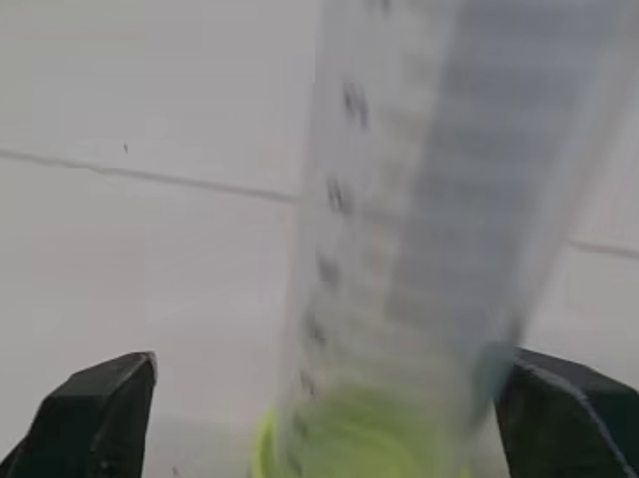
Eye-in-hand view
viewer distance to the spot at pixel (406,160) (cm)	6.8
line length the spot at pixel (354,305) to the spot at pixel (308,340) (cm)	1.2
the spot at pixel (457,287) depth (from camera) (cm)	7.7
the spot at pixel (431,264) distance from viewpoint (cm)	7.4
depth reading for the spot at pixel (354,305) (cm)	7.9
the spot at pixel (406,160) distance from the spot at pixel (62,386) (cm)	4.5
camera range to the spot at pixel (62,386) (cm)	7.6
